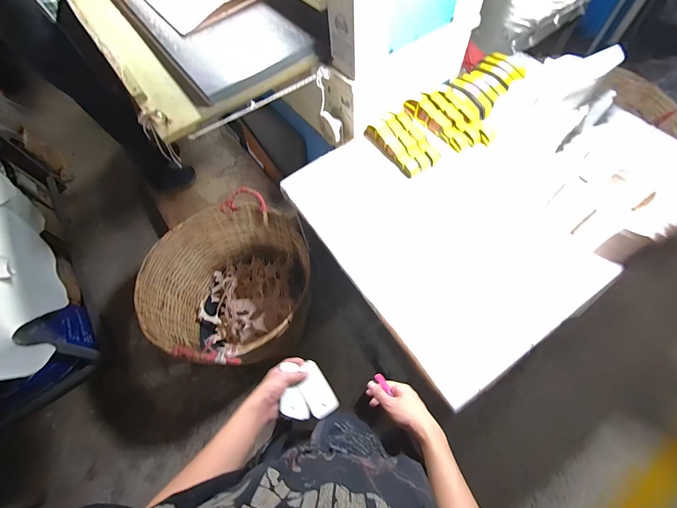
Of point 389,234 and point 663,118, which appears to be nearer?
point 389,234

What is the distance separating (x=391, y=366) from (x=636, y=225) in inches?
40.06

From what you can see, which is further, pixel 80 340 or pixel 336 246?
pixel 80 340

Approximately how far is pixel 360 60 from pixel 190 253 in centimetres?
107.4

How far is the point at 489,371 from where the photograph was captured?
65.5cm

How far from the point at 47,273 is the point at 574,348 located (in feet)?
6.87

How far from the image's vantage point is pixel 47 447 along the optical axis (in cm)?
140.2

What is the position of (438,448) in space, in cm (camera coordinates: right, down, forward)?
(15.8, 30.5, 48.3)

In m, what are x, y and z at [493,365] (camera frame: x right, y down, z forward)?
(0.332, 0.239, 0.661)

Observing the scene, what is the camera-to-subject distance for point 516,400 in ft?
4.27

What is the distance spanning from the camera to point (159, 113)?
756 millimetres

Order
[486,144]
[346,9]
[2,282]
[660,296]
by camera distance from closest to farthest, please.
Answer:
[346,9] → [486,144] → [2,282] → [660,296]

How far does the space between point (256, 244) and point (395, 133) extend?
0.88m

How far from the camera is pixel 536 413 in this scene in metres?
1.23

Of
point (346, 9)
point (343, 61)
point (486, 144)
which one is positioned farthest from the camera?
point (486, 144)

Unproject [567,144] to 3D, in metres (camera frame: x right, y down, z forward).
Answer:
(0.669, -0.318, 0.899)

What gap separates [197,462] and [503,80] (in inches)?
50.49

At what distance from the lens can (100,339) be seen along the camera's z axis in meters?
1.64

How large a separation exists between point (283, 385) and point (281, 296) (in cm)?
78.4

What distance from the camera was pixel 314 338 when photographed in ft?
5.02

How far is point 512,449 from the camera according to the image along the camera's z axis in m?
1.24

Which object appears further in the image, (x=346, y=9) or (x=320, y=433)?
(x=346, y=9)

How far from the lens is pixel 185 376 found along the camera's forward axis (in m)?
1.47
